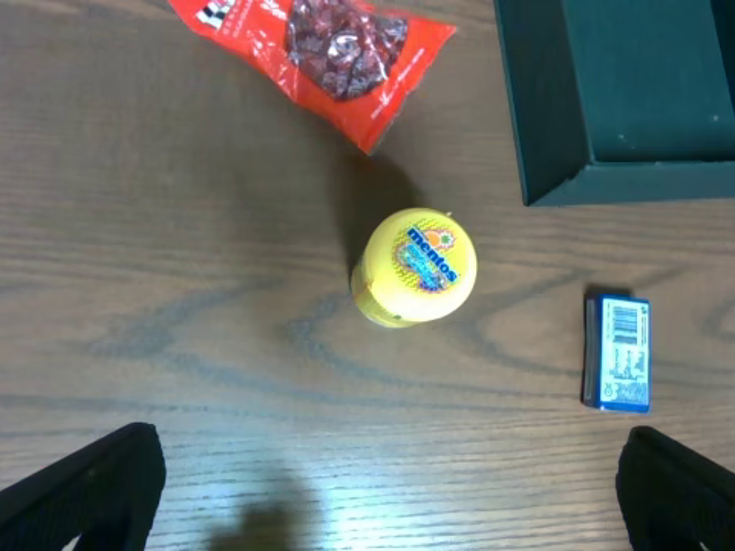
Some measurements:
Relative to the camera, where is the red snack packet? Axes are x right, y down, z forward; units are m.
(-0.026, -0.143, 0.319)

